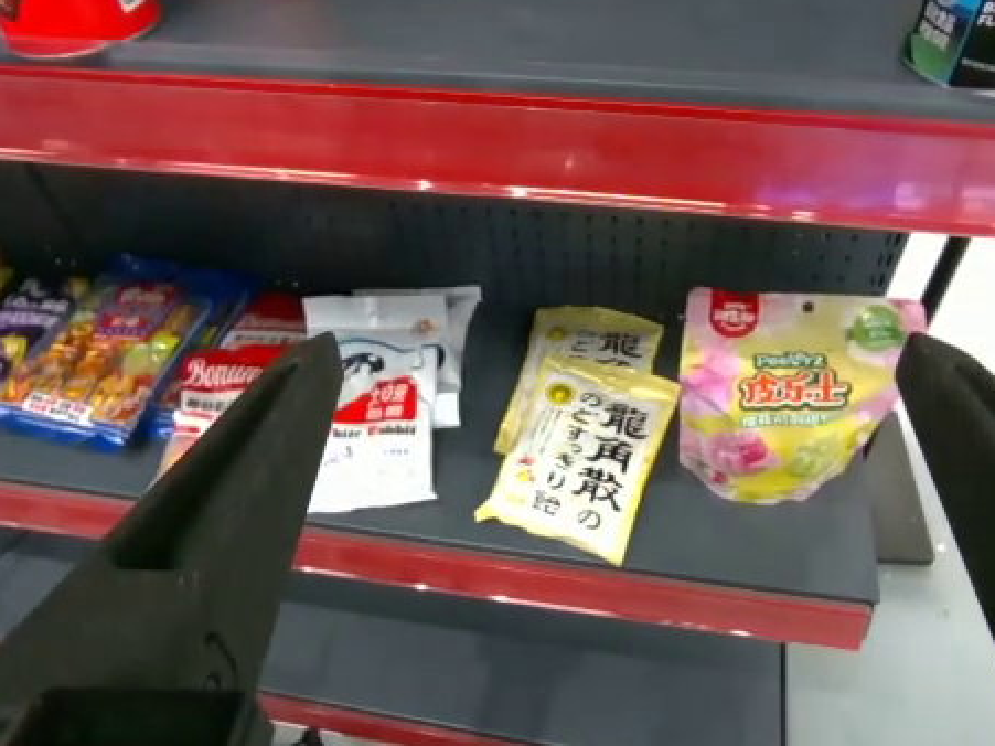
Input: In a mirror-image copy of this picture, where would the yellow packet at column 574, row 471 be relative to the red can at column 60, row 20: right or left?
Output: Left
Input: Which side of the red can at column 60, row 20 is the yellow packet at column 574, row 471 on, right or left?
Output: Right
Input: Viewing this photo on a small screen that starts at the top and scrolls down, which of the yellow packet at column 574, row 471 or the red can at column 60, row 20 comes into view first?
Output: The red can
